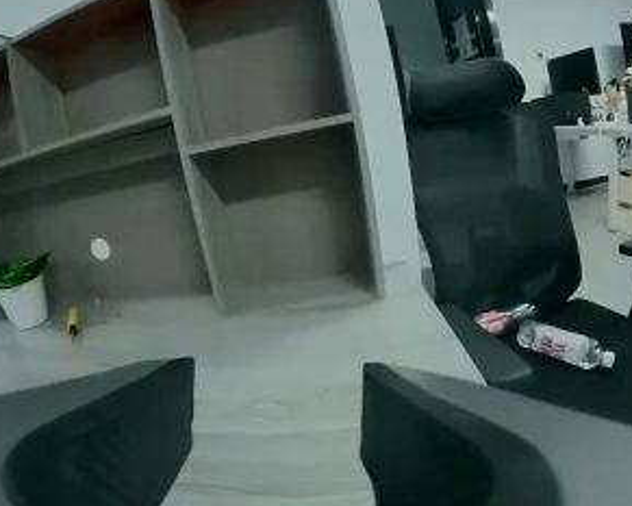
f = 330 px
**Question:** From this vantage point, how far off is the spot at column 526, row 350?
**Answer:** ~721 millimeters.

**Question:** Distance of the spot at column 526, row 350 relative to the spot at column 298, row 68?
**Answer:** ~786 millimeters.

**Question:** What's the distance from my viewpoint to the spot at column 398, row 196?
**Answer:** ~577 millimeters.

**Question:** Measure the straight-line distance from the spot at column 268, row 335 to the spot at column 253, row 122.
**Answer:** ~355 millimeters.

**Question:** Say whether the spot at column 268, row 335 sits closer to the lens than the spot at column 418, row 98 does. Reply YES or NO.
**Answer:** YES.

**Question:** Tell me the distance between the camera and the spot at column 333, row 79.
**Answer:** ~513 millimeters.

